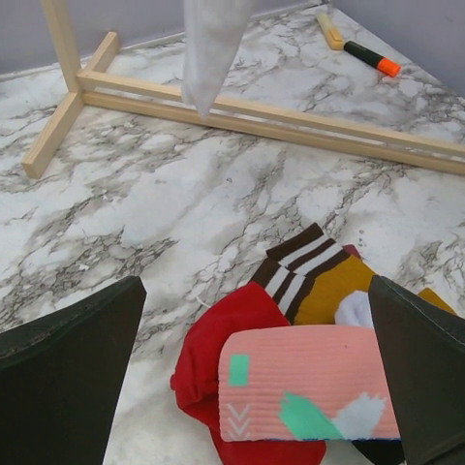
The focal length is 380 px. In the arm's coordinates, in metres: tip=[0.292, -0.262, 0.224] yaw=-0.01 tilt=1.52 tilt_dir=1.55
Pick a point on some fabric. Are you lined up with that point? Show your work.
Fabric: pixel (326, 392)
Where the gripper would land if lowered straight down: (227, 388)
Gap right in the image ≈ 0.064 m
Gap up in the image ≈ -0.007 m
Image right, in the arm's axes = (cos(yaw), sin(yaw)) = (cos(-0.01), sin(-0.01)) = (1.000, -0.010)
Image up, in the arm's axes = (-sin(yaw), cos(yaw)) = (0.010, 1.000)
Move = gap right · image right + gap up · image up = 0.064 · (1.000, -0.010) + (-0.007) · (0.010, 1.000) = (0.064, -0.008) m
New position = tip + move = (0.292, -0.262) + (0.064, -0.008) = (0.356, -0.270) m
Length of the move = √(0.064² + (-0.008)²) = 0.064 m
Lined up (within 0.02 m)? 0.064 ≥ 0.02, so no
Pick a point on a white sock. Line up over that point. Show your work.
White sock: pixel (215, 23)
Where the gripper would land if lowered straight down: (227, 388)
Gap right in the image ≈ -0.035 m
Gap up in the image ≈ 0.205 m
Image right, in the arm's axes = (cos(yaw), sin(yaw)) = (cos(-0.01), sin(-0.01)) = (1.000, -0.010)
Image up, in the arm's axes = (-sin(yaw), cos(yaw)) = (0.010, 1.000)
Move = gap right · image right + gap up · image up = -0.035 · (1.000, -0.010) + 0.205 · (0.010, 1.000) = (-0.033, 0.205) m
New position = tip + move = (0.292, -0.262) + (-0.033, 0.205) = (0.259, -0.057) m
Length of the move = √((-0.033)² + 0.205²) = 0.208 m
Lined up before moving (within 0.02 m)? 0.208 ≥ 0.02, so no
